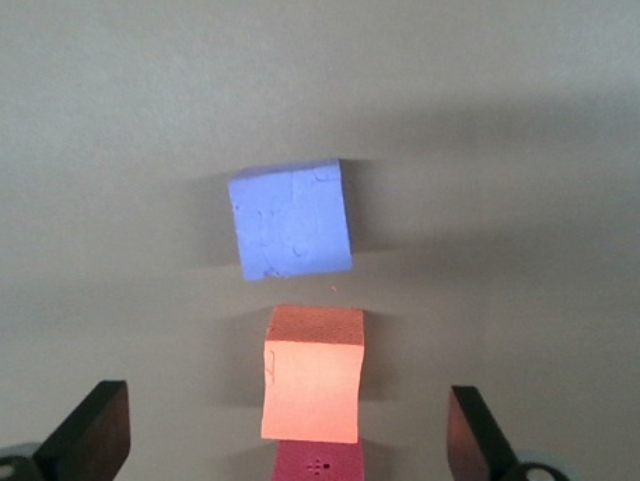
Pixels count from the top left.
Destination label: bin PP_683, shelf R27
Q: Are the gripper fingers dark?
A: Yes, they're dark.
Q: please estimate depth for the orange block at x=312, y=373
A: 322 mm
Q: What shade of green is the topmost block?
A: Blue
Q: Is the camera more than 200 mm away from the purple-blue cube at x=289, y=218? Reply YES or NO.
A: YES
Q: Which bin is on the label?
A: The label says bin PP_683.
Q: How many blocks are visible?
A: Three
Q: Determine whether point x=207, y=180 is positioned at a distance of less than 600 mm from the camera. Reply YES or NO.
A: YES
